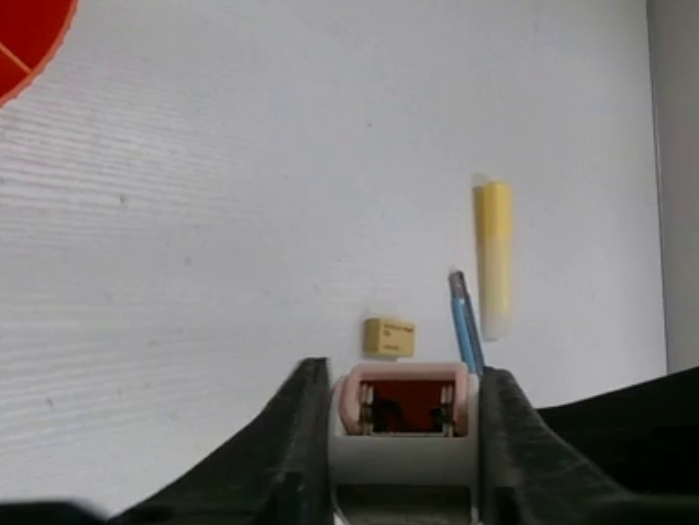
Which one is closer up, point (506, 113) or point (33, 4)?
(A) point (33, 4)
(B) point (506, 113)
(A)

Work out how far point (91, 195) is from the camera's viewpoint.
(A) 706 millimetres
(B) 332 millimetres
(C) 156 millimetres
(B)

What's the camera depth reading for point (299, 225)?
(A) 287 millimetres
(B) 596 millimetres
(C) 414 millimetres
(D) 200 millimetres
(C)

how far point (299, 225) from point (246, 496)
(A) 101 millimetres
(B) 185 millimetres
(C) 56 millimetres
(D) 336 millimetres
(D)

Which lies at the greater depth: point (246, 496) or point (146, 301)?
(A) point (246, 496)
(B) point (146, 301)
(B)

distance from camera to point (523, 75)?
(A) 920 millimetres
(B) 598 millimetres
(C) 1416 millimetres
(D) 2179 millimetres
(B)

